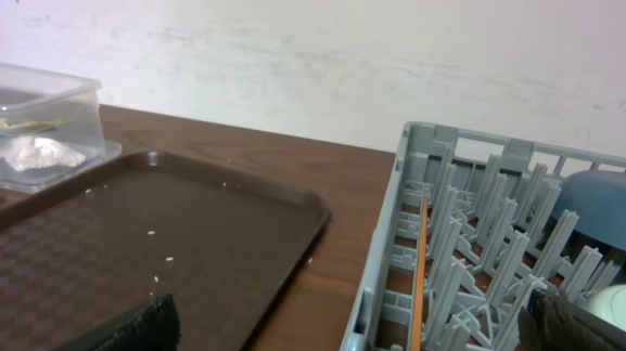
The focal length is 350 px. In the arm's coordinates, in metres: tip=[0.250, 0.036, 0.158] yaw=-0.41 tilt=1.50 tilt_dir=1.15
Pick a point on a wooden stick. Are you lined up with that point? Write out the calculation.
Wooden stick: pixel (418, 283)
Spot straight below the gripper: below the picture
Error right in the picture ≈ 0.078 m
Error up in the picture ≈ 0.170 m
Picture right, in the arm's axes = (cos(yaw), sin(yaw)) = (cos(-0.41), sin(-0.41)) = (0.917, -0.399)
Picture up, in the arm's axes = (-sin(yaw), cos(yaw)) = (0.399, 0.917)
Move = error right × picture right + error up × picture up = 0.078 × (0.917, -0.399) + 0.170 × (0.399, 0.917) = (0.139, 0.125) m
Target = tip + move = (0.250, 0.036) + (0.139, 0.125) = (0.389, 0.161) m
Distance to move = √(0.139² + 0.125²) = 0.187 m
Lined up (within 0.02 m)? 0.187 ≥ 0.02, so no
